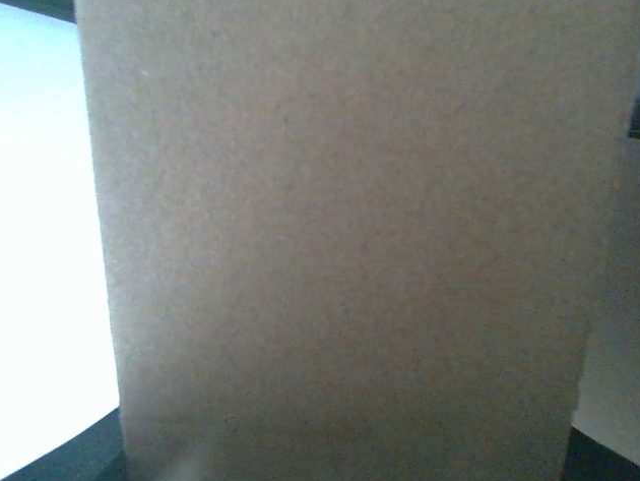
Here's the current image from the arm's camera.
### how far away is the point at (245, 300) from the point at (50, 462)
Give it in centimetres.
4.0 cm.

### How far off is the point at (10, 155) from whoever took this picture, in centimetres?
46.0 cm.

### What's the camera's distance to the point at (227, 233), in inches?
1.9 in.

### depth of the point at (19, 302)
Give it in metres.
0.486 m.

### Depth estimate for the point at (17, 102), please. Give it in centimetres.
44.8 cm.

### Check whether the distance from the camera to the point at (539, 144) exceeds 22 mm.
Yes.

